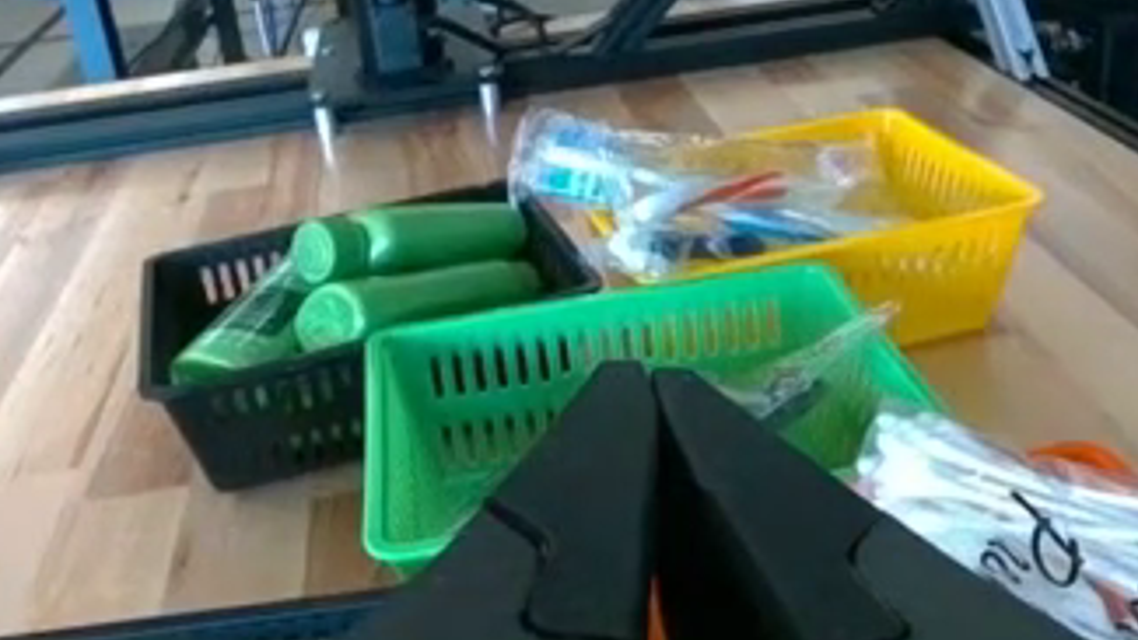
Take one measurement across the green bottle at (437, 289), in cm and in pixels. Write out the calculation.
Real size ≈ 9.0 cm
Opposite edges: (297, 323), (531, 267)
Size in pixels = √((531 - 297)² + (323 - 267)²) = 241 px
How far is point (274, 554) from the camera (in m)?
0.366
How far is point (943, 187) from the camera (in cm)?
45.3
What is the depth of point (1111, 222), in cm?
50.4
